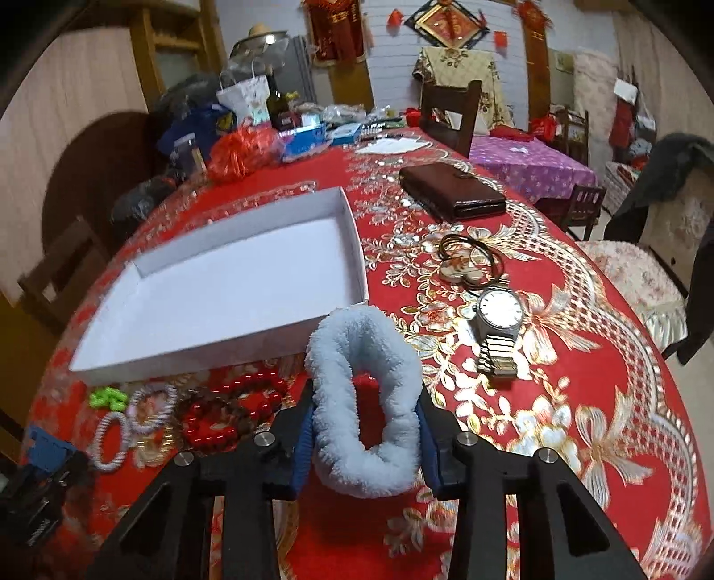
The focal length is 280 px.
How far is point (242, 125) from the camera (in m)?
0.60
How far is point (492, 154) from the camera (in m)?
1.47
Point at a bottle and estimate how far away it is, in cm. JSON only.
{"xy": [279, 109], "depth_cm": 72.1}
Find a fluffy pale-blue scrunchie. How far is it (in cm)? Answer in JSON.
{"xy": [355, 339], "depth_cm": 11.8}
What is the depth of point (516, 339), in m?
0.16
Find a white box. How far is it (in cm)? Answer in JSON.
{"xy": [241, 288], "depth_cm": 25.0}
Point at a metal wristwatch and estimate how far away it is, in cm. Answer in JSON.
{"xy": [496, 323], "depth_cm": 16.2}
